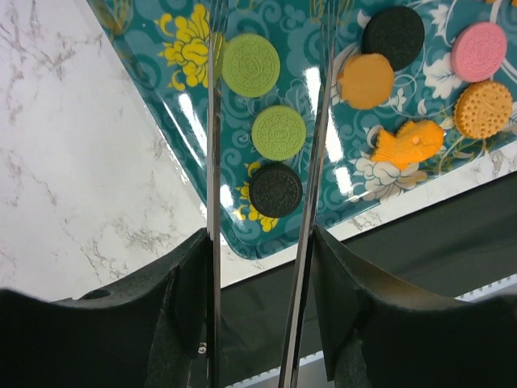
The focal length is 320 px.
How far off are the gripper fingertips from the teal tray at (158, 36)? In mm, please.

175 mm

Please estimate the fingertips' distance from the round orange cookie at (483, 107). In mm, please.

237 mm

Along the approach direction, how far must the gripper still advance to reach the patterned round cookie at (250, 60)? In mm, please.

147 mm

